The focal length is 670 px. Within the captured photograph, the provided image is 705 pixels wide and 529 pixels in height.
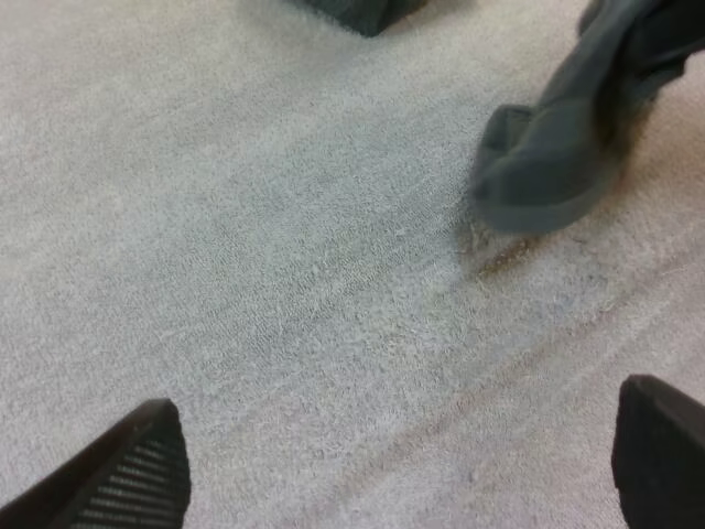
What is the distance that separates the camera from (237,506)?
35.6 cm

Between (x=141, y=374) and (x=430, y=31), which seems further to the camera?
(x=430, y=31)

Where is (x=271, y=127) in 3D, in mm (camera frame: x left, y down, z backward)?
(72, -111, -501)

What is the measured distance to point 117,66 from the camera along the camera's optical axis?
514 mm

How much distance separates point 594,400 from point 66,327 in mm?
319

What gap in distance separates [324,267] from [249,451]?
0.130m

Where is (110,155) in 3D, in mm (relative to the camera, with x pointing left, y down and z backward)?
(179, -84, -469)

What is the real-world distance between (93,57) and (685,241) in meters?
0.457

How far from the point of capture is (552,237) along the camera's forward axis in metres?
0.471

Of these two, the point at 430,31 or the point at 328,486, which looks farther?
the point at 430,31

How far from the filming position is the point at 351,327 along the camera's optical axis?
0.421 m

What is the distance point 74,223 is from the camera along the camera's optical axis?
0.436 meters

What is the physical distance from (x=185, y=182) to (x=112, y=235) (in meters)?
0.062

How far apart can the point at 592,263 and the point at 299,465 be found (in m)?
0.245

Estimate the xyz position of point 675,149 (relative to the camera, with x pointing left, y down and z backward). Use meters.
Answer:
(-0.238, -0.098, -0.523)

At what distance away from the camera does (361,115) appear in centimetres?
52.1

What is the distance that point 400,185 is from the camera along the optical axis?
487 mm

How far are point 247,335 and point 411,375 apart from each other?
0.103 metres

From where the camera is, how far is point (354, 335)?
418mm

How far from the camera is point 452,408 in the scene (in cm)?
40.1
